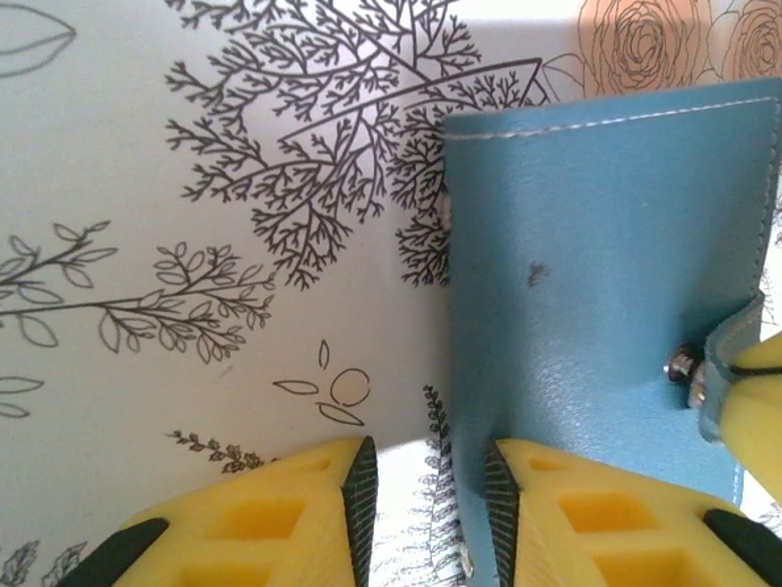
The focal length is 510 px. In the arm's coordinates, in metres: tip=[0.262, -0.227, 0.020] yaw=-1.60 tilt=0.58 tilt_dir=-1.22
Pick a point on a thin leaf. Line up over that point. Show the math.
Thin leaf: at (36, 331)
Spot straight below the gripper: (416, 441)
Error right in the picture ≈ -0.055 m
Error up in the picture ≈ 0.034 m
Picture right, in the arm's axes = (cos(yaw), sin(yaw)) = (cos(-1.60), sin(-1.60)) = (-0.029, -1.000)
Picture up, in the arm's axes = (-sin(yaw), cos(yaw)) = (1.000, -0.029)
Move = error right × picture right + error up × picture up = -0.055 × (-0.029, -1.000) + 0.034 × (1.000, -0.029) = (0.036, 0.054) m
Target = tip + move = (0.262, -0.227) + (0.036, 0.054) = (0.298, -0.173) m
Length of the move = √(0.036² + 0.054²) = 0.065 m
Lined up before moving (within 0.02 m)? 0.065 ≥ 0.02, so no
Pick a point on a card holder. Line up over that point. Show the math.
Card holder: at (612, 217)
Spot straight below the gripper: (416, 441)
Error right in the picture ≈ 0.025 m
Error up in the picture ≈ 0.044 m
Picture right, in the arm's axes = (cos(yaw), sin(yaw)) = (cos(-1.60), sin(-1.60)) = (-0.029, -1.000)
Picture up, in the arm's axes = (-sin(yaw), cos(yaw)) = (1.000, -0.029)
Move = error right × picture right + error up × picture up = 0.025 × (-0.029, -1.000) + 0.044 × (1.000, -0.029) = (0.043, -0.026) m
Target = tip + move = (0.262, -0.227) + (0.043, -0.026) = (0.305, -0.253) m
Length of the move = √(0.043² + (-0.026)²) = 0.050 m
Lined up before moving (within 0.02 m)? 0.050 ≥ 0.02, so no
